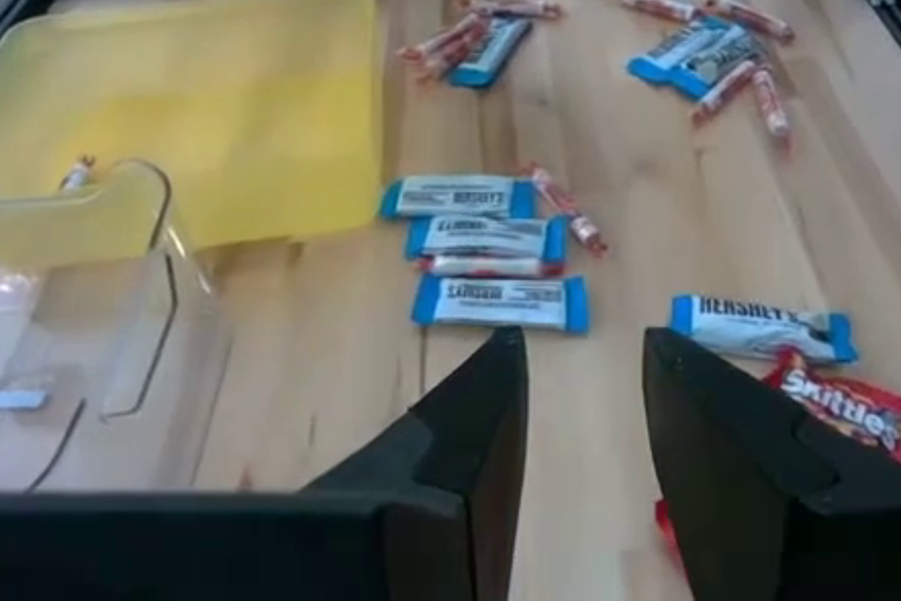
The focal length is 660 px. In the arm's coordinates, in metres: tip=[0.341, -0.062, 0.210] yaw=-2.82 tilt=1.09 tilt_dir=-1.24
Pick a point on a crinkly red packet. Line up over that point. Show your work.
Crinkly red packet: at (895, 426)
Going straight down, the gripper lands: below the picture
Gap right in the picture ≈ 0.158 m
Gap up in the picture ≈ 0.084 m
Picture right, in the arm's axes = (cos(yaw), sin(yaw)) = (cos(-2.82), sin(-2.82)) = (-0.949, -0.316)
Picture up, in the arm's axes = (-sin(yaw), cos(yaw)) = (0.316, -0.949)
Move = gap right * picture right + gap up * picture up = 0.158 * (-0.949, -0.316) + 0.084 * (0.316, -0.949) = (-0.123, -0.130) m
Goal = tip + move = (0.341, -0.062) + (-0.123, -0.130) = (0.218, -0.192) m
Length of the move = sqrt((-0.123)^2 + (-0.130)^2) = 0.179 m
Lined up before the move (within 0.02 m)? 0.179 >= 0.02, so no
